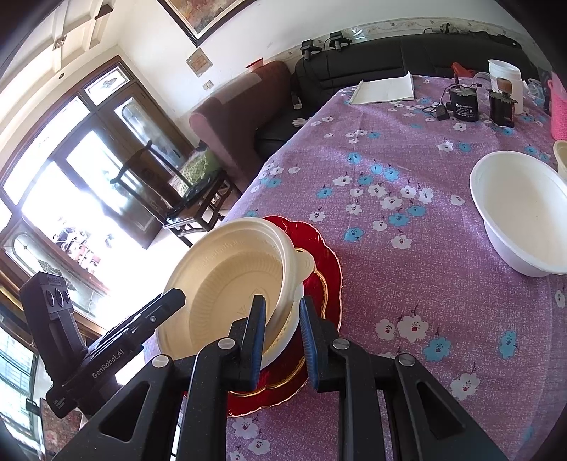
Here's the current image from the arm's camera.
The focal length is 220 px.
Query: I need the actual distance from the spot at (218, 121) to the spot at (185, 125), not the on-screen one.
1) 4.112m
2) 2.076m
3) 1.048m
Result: 2) 2.076m
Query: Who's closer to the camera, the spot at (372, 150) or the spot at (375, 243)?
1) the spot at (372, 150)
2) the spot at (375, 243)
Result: 2) the spot at (375, 243)
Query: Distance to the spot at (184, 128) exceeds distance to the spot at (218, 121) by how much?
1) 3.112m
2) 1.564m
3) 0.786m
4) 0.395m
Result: 2) 1.564m
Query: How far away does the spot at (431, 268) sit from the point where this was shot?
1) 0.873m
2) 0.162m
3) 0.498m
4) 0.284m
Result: 2) 0.162m
